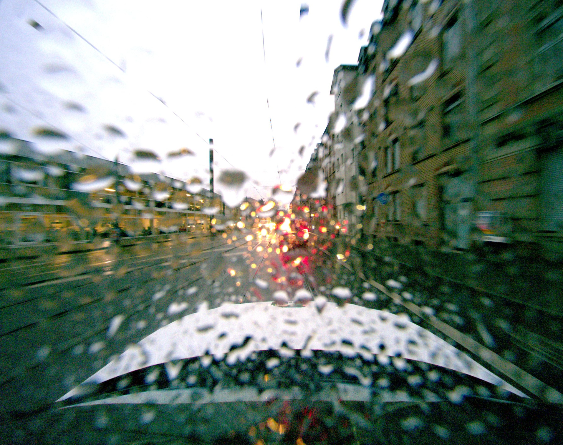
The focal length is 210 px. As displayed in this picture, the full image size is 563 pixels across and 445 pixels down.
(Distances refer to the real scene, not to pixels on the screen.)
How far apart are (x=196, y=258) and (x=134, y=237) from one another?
16754mm

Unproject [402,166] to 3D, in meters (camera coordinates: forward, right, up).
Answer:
(12.38, 6.89, 3.15)

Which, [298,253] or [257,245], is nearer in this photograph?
[298,253]

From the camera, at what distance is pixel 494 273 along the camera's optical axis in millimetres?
5589

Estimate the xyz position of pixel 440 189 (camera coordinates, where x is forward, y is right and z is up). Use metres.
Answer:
(9.83, 7.22, 1.45)

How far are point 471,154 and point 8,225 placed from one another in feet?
84.2

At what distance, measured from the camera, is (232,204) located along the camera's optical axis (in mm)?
53417

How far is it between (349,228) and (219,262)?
1791 centimetres

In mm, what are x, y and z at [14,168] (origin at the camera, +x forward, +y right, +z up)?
(16293, -20996, 3990)

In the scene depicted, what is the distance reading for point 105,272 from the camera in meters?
6.67

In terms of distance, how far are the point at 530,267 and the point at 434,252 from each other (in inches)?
126

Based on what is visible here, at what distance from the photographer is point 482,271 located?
5863 millimetres

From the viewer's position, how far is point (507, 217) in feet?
21.5

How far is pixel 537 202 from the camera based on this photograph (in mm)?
6152

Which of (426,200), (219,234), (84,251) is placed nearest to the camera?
(426,200)

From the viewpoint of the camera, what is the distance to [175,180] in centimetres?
2706

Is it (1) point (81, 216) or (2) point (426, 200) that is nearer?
(2) point (426, 200)

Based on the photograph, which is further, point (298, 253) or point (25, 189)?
point (25, 189)

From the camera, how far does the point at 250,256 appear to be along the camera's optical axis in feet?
31.0

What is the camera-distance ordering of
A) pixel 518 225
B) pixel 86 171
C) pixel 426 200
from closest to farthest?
1. pixel 518 225
2. pixel 426 200
3. pixel 86 171

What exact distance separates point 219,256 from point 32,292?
5561 millimetres

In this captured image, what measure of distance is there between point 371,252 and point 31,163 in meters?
23.9

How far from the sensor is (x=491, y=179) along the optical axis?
7326 millimetres
